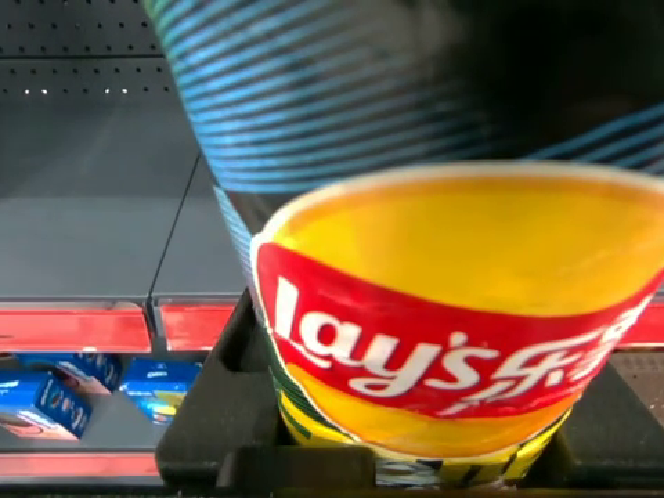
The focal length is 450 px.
Please give distance of pixel x=223, y=296 from pixel x=143, y=205.
1: 15 centimetres
2: 11 centimetres
3: 21 centimetres
4: 30 centimetres
1: 15 centimetres

Find the depth of pixel x=6, y=374.
1: 69 centimetres
2: 113 centimetres
1: 69 centimetres

Distance of pixel x=10, y=206 from the lens?
1: 24 centimetres
2: 47 centimetres
2: 47 centimetres

At what distance from the camera does pixel x=68, y=440 appear?
1: 36 centimetres
2: 76 centimetres
2: 76 centimetres

please estimate depth for pixel x=168, y=101
1: 28 centimetres
2: 58 centimetres
2: 58 centimetres

Camera-to-pixel x=143, y=205 range?
1: 46 centimetres
2: 83 centimetres
1: 46 centimetres

whats closer to the camera pixel x=105, y=87 or pixel x=223, y=296
1: pixel x=105, y=87
2: pixel x=223, y=296
2: pixel x=223, y=296

